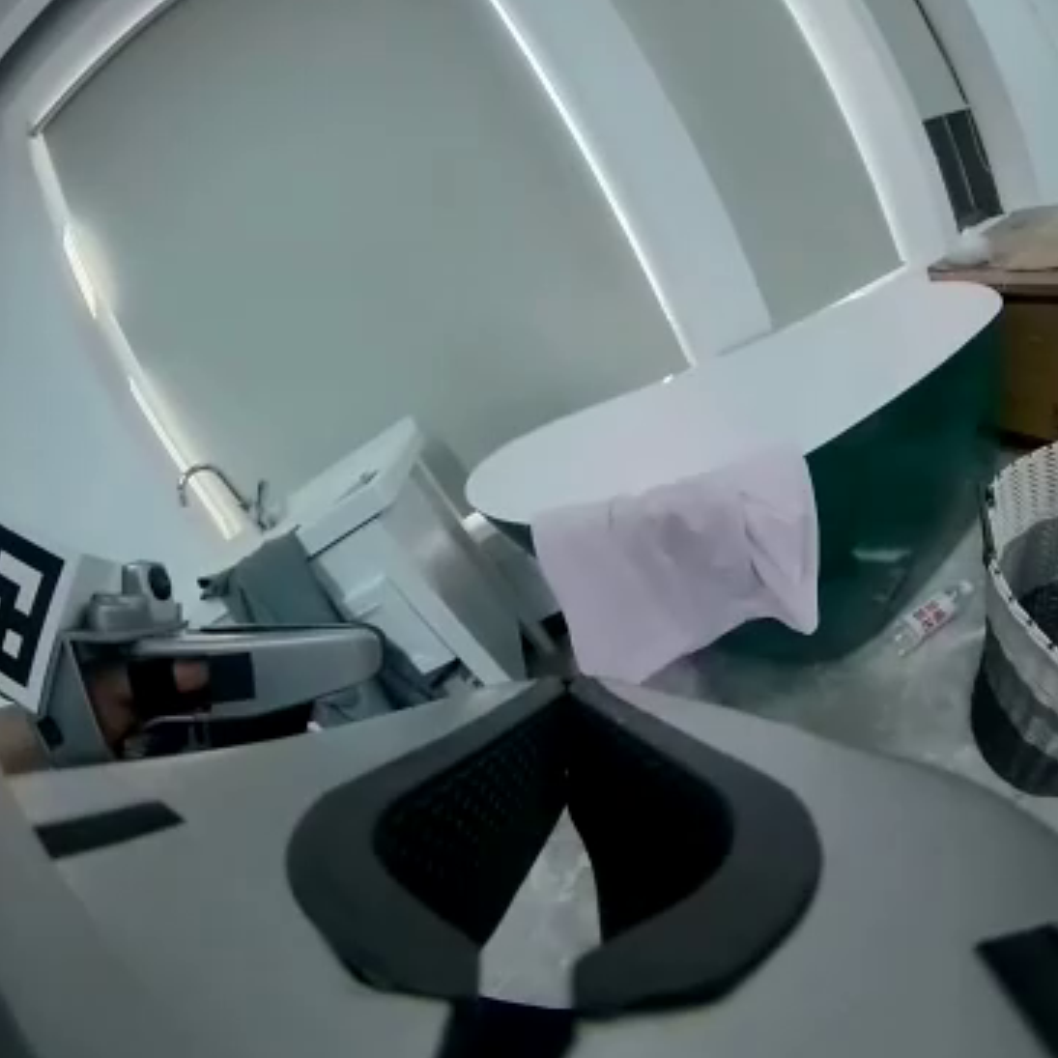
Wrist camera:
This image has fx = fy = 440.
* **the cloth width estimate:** 0.319 meters
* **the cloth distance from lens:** 0.495 meters
